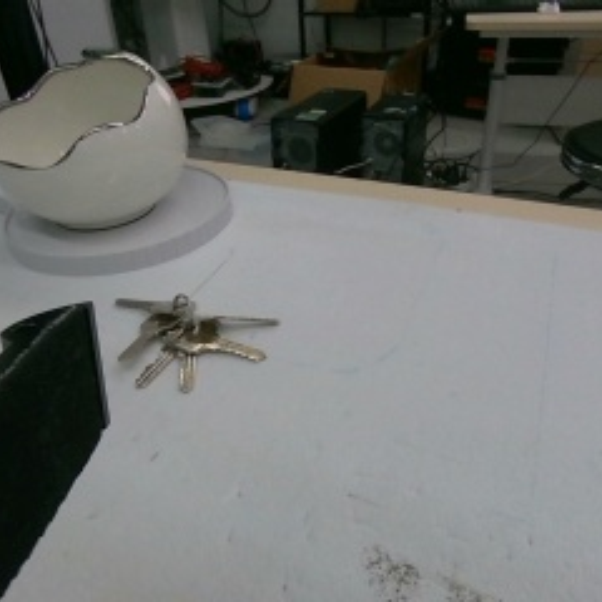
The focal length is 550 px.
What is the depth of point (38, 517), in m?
0.07
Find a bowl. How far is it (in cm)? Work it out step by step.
Position in the image: (86, 141)
Endpoints: (3, 189), (176, 102)
Apparent span = √((176 − 3)² + (189 − 102)²) = 194 px
Actual span ≈ 12.5 cm
Distance from the camera = focal length × actual span ÷ apparent span = 550 × 12.5 ÷ 194 = 35.4 cm
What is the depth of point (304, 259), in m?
0.36
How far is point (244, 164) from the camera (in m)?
2.44
